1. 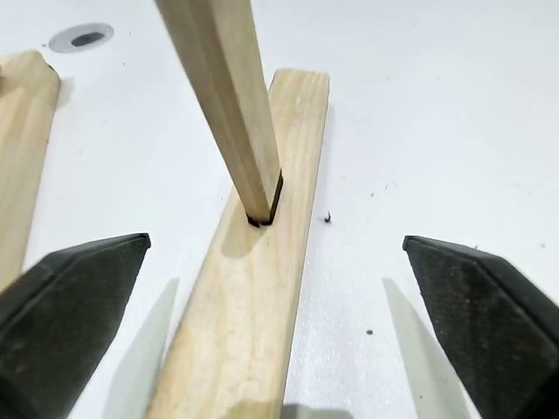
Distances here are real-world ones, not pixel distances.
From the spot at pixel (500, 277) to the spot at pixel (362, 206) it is 8 cm.
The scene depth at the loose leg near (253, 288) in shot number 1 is 9 cm.
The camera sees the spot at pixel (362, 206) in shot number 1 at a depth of 14 cm.
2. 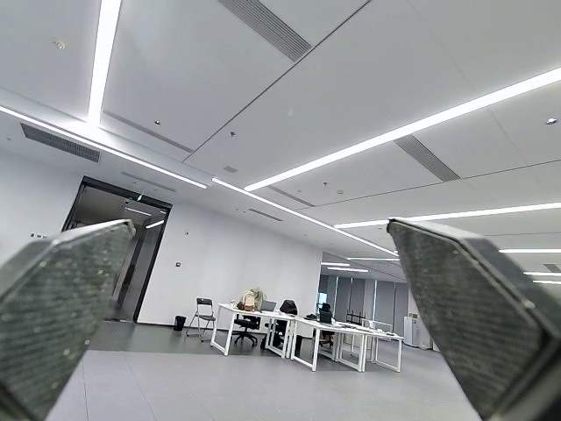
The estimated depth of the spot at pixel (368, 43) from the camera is 168 cm.
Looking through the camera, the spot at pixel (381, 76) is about 189 cm away.
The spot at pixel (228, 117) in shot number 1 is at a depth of 6 cm.
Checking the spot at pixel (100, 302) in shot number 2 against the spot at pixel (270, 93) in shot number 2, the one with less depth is the spot at pixel (100, 302) in shot number 2.
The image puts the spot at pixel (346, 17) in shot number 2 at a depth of 156 cm.
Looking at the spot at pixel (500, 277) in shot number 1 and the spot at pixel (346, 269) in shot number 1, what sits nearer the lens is the spot at pixel (500, 277) in shot number 1.
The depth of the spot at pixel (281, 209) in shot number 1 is 11 cm.
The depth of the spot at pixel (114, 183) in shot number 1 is 16 cm.
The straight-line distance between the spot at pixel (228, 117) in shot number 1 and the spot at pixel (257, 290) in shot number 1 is 6 cm.
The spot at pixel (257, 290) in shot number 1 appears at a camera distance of 9 cm.
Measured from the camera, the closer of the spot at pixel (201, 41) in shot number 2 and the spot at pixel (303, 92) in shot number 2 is the spot at pixel (201, 41) in shot number 2.
